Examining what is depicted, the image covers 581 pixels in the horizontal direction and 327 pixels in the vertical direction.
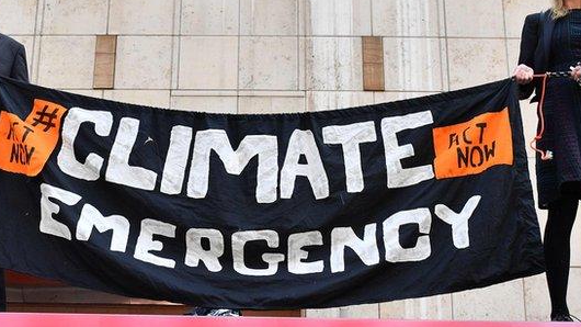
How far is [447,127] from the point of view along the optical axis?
13.1ft

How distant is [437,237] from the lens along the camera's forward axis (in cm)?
381

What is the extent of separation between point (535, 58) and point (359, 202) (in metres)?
1.16

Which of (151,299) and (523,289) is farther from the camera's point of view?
(523,289)

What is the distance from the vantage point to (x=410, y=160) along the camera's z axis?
3.96m

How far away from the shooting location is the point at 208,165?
3970 mm

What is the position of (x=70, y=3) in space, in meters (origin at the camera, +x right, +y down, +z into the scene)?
(-2.47, -1.79, 9.63)

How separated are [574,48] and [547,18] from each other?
217mm

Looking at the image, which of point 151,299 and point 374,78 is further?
point 374,78

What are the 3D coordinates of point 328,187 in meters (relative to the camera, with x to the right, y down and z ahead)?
(0.17, 0.11, 3.93)

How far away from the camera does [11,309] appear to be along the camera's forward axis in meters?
9.33

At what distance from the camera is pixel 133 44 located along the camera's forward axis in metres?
9.44

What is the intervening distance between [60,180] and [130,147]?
356 mm

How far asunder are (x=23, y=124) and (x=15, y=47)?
2.02ft

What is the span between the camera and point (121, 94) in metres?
9.27

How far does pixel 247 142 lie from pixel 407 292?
1015 millimetres

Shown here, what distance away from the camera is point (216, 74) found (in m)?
9.31

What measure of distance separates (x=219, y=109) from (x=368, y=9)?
201 cm

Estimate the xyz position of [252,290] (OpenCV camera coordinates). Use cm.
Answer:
(-17, 56, 375)

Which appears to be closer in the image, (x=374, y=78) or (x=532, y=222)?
(x=532, y=222)

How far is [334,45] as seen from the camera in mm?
9459
